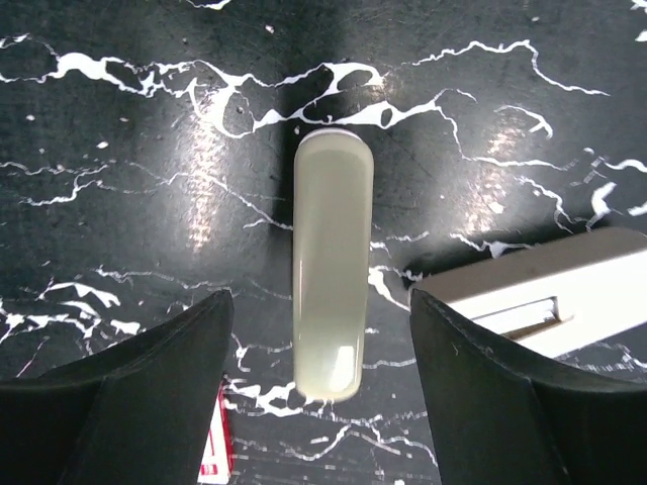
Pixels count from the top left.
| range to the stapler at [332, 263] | 0.142 meters |
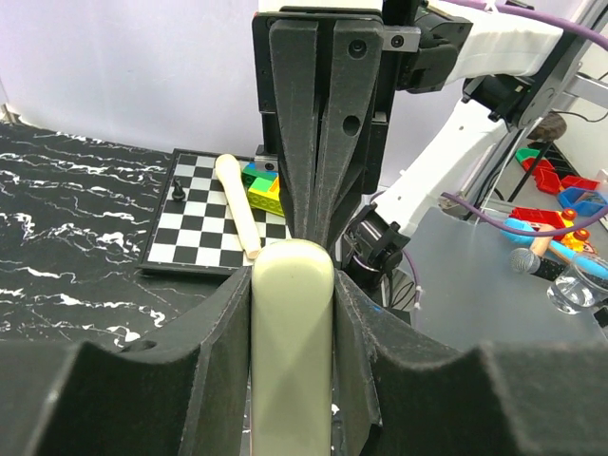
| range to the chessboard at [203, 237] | 0.615 meters |
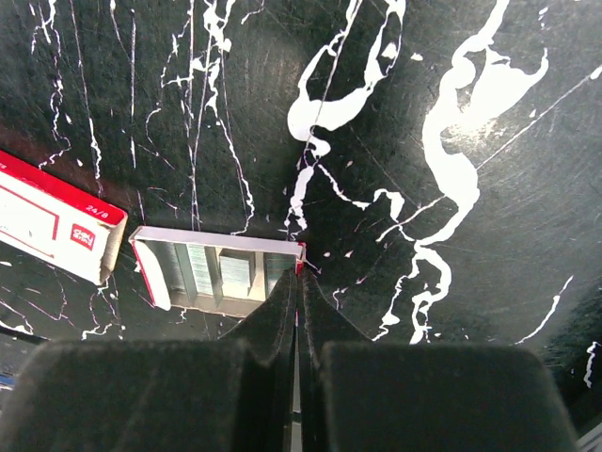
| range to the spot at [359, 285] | 0.150 meters |
